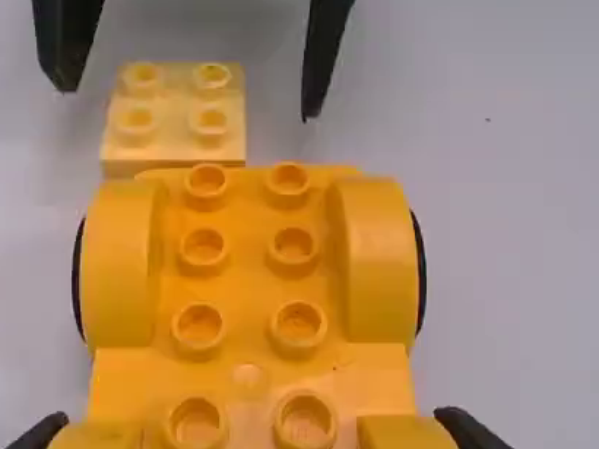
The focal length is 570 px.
[request] How far into the scene is the point at x=336, y=231, counting from the camera? Measure in centimeters. Just the number.
[reply] 10.2
[request] Are the camera and the point at x=598, y=261 less than 7 cm apart?
[reply] Nope
[request] Looking at this photo, what's the depth of the point at x=522, y=285? Measure in centimeters. Just the number.
[reply] 13.6
[request] What's the as-the-crow-flies distance from the point at x=310, y=426 to the point at x=295, y=211? Measure in centimeters. Just the number.
[reply] 4.2
[request] The point at x=517, y=405 is how far from the camera? Measure in centimeters. Just the number.
[reply] 11.7
[request] camera to the point at x=310, y=426 distance pls
Measure in centimeters. Just the number.
[reply] 8.5
[request] Camera-to-point at x=295, y=211 range? Measure in centimeters. Just the number.
[reply] 11.0
[request] I'd like the distance from the camera to the point at x=227, y=322. Measure in centimeters. Just the number.
[reply] 9.4
